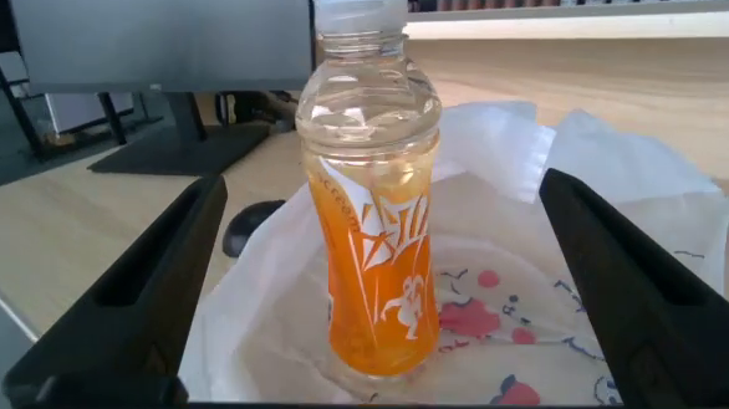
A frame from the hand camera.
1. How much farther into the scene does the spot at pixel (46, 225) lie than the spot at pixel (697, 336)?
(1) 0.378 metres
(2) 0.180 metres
1
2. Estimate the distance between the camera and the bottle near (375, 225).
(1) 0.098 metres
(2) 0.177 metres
2
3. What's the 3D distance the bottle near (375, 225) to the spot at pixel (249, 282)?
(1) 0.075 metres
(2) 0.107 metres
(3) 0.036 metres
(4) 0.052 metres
1
